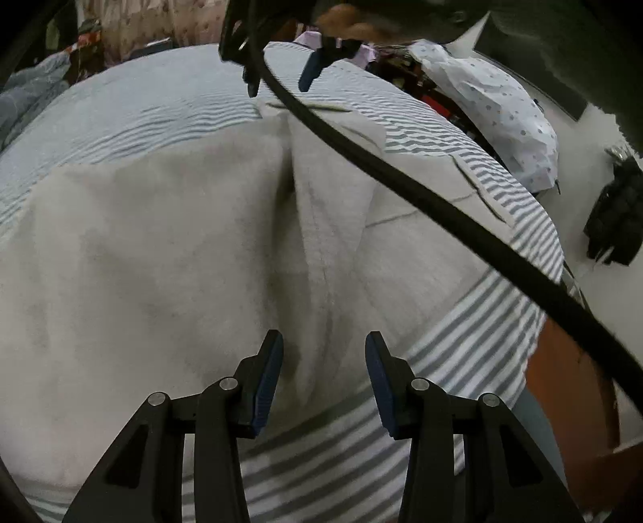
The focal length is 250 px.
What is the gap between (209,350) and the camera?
0.126 metres

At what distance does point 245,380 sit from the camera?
0.264 ft

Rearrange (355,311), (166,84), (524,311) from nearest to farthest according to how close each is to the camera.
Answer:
(355,311)
(524,311)
(166,84)

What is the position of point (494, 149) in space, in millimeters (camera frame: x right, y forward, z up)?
(969, 1016, 683)

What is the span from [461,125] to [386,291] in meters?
1.604

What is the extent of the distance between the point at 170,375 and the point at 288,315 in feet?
0.259

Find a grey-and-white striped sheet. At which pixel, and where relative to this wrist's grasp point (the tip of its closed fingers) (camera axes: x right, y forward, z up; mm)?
[474,345], offset (124, 38, -24)

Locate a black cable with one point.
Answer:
(442, 209)

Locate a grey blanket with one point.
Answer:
[28,88]

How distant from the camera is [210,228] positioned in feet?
0.514

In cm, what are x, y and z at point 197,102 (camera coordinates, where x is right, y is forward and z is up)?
(-19.4, 29.4, 26.9)

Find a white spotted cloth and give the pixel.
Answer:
[502,105]

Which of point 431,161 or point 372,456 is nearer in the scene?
point 372,456

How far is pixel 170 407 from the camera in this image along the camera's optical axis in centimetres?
6.5

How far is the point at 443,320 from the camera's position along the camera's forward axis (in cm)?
17.3

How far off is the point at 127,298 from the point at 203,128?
230mm

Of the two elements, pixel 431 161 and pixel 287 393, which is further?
pixel 431 161

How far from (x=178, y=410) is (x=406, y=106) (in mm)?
651

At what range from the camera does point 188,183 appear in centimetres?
17.1

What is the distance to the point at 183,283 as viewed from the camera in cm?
13.9

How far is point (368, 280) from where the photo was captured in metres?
0.173
